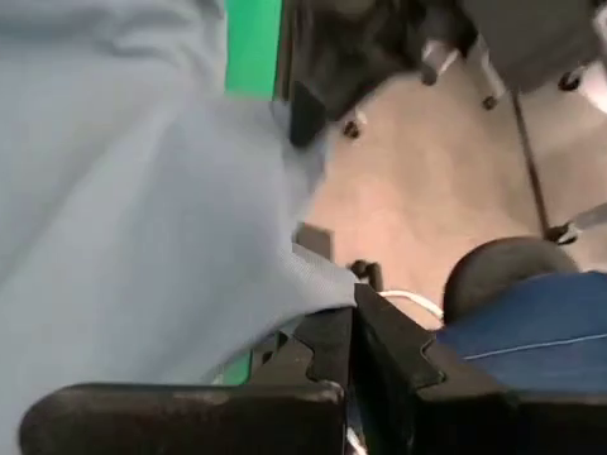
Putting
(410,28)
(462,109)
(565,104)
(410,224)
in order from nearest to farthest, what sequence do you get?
(410,28) < (410,224) < (462,109) < (565,104)

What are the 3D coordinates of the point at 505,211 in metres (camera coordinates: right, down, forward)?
(0.884, -0.069, 1.798)

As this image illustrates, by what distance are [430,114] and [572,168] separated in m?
0.983

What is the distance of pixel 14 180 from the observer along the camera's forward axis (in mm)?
210

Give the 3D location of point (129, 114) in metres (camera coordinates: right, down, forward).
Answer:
(-0.109, -0.071, 0.254)

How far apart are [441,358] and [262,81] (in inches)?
11.35

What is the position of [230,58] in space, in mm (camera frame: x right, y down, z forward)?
(-55, -128, 309)

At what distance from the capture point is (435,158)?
1701 millimetres

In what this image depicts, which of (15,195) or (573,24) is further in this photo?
(15,195)

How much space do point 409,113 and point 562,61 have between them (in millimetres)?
1671

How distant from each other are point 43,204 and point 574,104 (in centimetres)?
299.2

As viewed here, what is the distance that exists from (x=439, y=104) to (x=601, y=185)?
46.36 inches

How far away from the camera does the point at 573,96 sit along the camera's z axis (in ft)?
8.239

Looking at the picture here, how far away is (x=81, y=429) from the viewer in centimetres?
3.6

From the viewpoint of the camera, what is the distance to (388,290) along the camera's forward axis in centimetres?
134.4

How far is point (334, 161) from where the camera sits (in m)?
1.435

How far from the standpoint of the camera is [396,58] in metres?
0.190

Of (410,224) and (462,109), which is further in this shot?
(462,109)

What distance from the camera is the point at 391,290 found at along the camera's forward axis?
134.9 centimetres

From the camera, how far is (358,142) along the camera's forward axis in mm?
1521

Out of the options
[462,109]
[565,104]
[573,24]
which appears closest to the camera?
[573,24]

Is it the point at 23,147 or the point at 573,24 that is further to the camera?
the point at 23,147

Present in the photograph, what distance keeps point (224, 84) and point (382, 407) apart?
0.269 metres
